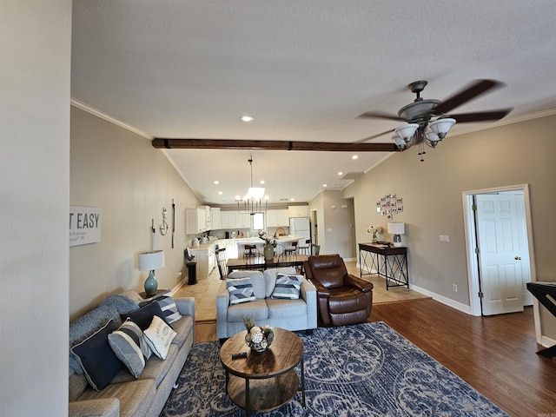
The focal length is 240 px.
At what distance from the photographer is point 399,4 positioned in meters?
1.44

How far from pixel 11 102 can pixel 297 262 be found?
4.29 m

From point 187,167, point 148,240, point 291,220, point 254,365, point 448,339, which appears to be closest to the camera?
point 254,365

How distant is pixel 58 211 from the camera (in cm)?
101

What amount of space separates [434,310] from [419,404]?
8.06ft

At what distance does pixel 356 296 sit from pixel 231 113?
10.2ft

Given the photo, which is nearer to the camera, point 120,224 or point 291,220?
point 120,224

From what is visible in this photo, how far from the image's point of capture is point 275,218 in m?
10.1

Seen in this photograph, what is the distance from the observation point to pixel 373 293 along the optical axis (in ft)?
16.3

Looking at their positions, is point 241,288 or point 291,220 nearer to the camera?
point 241,288

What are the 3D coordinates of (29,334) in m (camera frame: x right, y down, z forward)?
(-0.89, 0.45, 0.84)

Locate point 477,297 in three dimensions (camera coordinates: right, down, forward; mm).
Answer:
(3217, 1437, 3812)

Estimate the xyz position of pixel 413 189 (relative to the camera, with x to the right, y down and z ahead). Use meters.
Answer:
(2.86, -0.39, 5.00)

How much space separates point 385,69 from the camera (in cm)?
208

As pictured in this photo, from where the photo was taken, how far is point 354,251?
28.2 ft

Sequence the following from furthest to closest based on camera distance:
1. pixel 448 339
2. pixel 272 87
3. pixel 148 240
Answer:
pixel 148 240 > pixel 448 339 > pixel 272 87

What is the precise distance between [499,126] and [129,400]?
5.17 metres

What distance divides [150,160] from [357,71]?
12.0 feet

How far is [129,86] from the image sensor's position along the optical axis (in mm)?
2293

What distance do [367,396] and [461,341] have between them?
1.78 metres

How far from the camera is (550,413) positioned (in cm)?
193

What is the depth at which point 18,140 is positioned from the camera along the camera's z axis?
0.83 metres

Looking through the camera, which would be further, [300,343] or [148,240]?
[148,240]
